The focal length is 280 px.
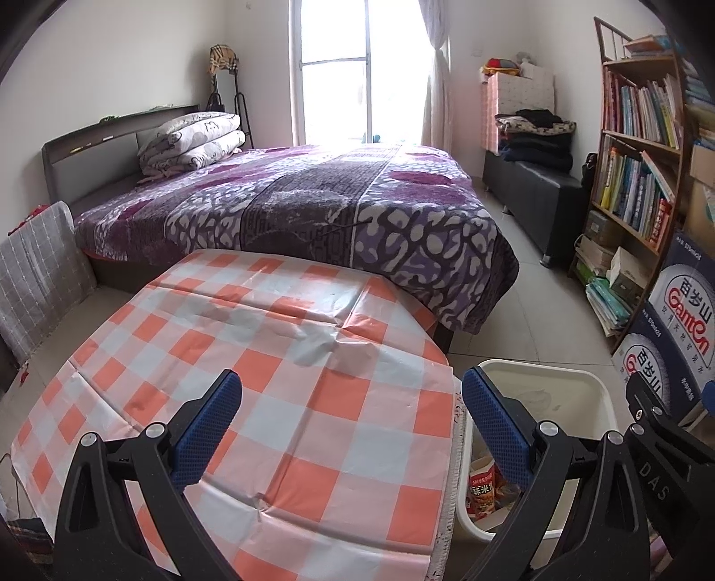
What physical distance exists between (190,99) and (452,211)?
2.51 m

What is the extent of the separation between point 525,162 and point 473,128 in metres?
0.95

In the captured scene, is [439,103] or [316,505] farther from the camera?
[439,103]

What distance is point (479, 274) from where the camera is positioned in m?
0.46

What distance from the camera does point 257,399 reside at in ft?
0.90

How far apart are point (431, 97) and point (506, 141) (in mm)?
880

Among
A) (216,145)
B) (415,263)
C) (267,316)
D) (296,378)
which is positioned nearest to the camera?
(296,378)

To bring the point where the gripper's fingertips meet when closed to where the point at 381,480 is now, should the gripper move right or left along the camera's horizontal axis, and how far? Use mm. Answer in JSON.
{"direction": "right", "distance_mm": 27}

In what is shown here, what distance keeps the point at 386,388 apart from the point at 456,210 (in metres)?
0.38

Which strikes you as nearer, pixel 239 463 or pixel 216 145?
pixel 239 463

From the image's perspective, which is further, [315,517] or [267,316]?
[267,316]

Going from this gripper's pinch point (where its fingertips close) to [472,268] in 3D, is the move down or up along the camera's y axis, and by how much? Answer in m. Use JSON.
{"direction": "up", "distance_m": 0.084}

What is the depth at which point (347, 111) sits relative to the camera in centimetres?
214.9

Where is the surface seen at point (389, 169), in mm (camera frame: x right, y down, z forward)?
(121, -406, 814)

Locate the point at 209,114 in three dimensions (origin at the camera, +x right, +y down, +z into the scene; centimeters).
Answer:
(-99.5, -126.7, 142.5)

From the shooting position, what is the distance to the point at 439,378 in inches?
11.55

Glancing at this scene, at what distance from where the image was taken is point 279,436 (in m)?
0.24

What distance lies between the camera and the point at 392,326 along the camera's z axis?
379mm

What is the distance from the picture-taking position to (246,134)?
2.28m

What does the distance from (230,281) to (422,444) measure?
0.40 meters

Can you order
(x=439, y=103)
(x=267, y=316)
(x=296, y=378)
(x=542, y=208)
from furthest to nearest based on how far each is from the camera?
1. (x=439, y=103)
2. (x=542, y=208)
3. (x=267, y=316)
4. (x=296, y=378)

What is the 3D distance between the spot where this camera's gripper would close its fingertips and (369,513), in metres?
0.15

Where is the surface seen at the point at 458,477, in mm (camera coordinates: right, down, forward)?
(97, 165, 198)

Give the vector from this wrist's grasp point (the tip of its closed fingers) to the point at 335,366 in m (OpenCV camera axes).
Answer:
(-0.019, 0.046, 0.178)

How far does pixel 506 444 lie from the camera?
6.8 centimetres

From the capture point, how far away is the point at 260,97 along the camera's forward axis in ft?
6.79

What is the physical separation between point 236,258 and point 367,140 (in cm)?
222.9
